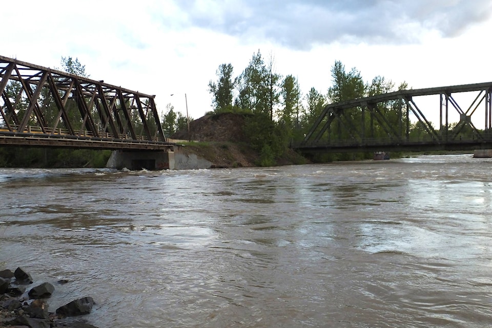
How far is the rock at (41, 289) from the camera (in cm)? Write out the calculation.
Edges: (27, 292), (54, 289)
Physical size: about 33.2 cm
Apparent size = sqrt((54 - 27)^2 + (292 - 289)^2) = 27 px
Focal length: about 400 px
Distance = focal length * physical size / apparent size = 400 * 33.2 / 27 = 491.9 cm
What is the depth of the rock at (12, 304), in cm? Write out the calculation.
Edges: (2, 308), (19, 300)
Physical size: about 20.8 cm
Apparent size = sqrt((19 - 2)^2 + (308 - 300)^2) = 19 px
Distance = focal length * physical size / apparent size = 400 * 20.8 / 19 = 437.9 cm
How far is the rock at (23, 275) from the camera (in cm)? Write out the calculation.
Edges: (14, 270), (32, 283)
Physical size: about 29.8 cm
Apparent size = sqrt((32 - 14)^2 + (283 - 270)^2) = 22 px
Distance = focal length * physical size / apparent size = 400 * 29.8 / 22 = 541.8 cm
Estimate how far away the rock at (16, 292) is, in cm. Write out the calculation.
Edges: (6, 291), (25, 291)
Physical size: about 22.9 cm
Apparent size = 25 - 6 = 19 px
Distance = focal length * physical size / apparent size = 400 * 22.9 / 19 = 482.1 cm
